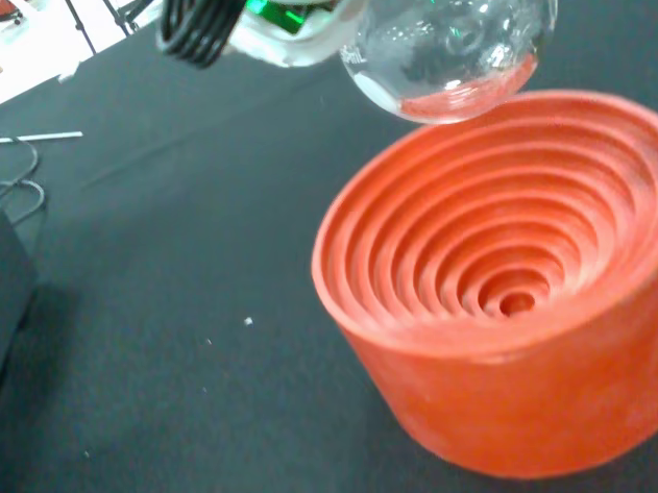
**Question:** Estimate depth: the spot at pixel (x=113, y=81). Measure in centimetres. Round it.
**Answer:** Somewhere near 59 cm.

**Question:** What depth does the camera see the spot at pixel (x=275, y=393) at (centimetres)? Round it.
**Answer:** I'd estimate 22 cm.

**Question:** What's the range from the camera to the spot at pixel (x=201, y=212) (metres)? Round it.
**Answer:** Roughly 0.33 m from the viewpoint.

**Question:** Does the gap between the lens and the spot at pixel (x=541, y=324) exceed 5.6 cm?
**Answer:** Yep

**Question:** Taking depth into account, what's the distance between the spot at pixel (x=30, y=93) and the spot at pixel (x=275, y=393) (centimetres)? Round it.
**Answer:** They're about 61 cm apart.

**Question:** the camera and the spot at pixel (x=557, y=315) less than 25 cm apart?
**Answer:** Yep

